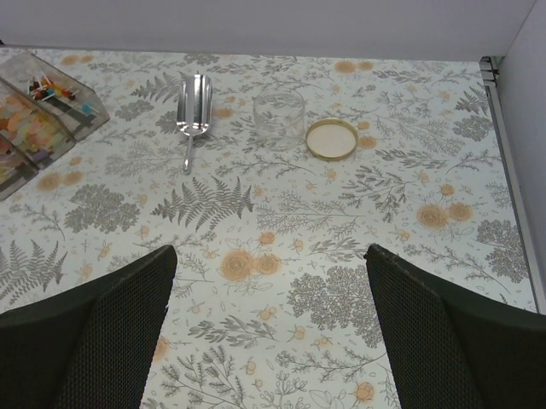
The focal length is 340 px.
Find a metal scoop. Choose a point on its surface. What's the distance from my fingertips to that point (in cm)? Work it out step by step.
Where the fingertips would meet: pixel (270, 251), depth ≈ 14.9 cm
Metal scoop: pixel (196, 93), depth ≈ 56.7 cm
Ahead = object depth - fingertip depth = 56.7 - 14.9 = 41.8 cm
Right of the fingertips ≈ -12.9 cm
Down from the fingertips ≈ -21.4 cm
Distance = √(ahead² + right² + down²) = √(41.8² + (-12.9)² + (-21.4)²) = 48.7 cm
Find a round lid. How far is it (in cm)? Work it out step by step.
Position in the image: (330, 138)
Opposite edges: (305, 139), (357, 139)
Size in the image = 357 - 305 = 52 px
Physical size ≈ 8.4 cm
Distance from the camera = focal length × physical size / size in the image = 340 × 8.4 / 52 = 54.9 cm
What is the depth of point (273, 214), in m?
0.491
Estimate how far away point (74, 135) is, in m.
0.615
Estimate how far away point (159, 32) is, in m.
0.723
